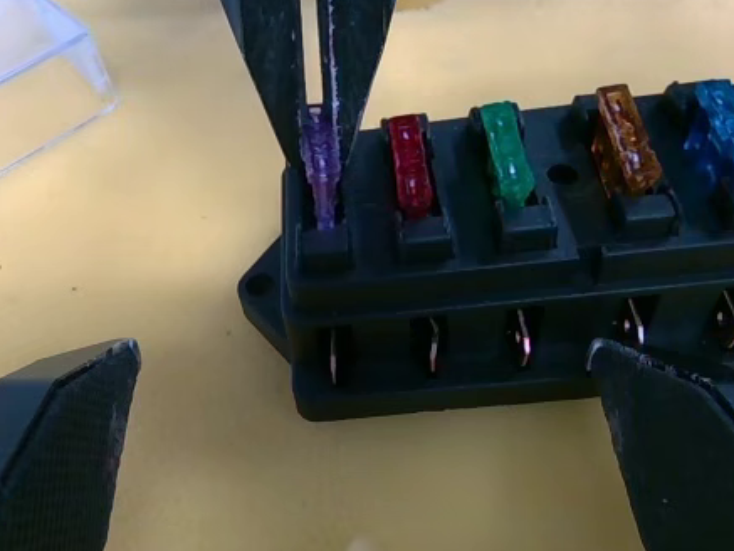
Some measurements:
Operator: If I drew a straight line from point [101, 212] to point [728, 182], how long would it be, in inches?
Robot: 4.8 inches
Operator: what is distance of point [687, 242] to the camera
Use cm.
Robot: 10.4 centimeters
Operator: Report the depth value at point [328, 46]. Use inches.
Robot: 3.9 inches
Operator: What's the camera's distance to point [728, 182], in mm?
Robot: 107 millimeters
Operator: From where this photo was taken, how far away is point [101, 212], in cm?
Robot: 14.7 centimeters
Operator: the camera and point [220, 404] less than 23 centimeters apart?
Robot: Yes
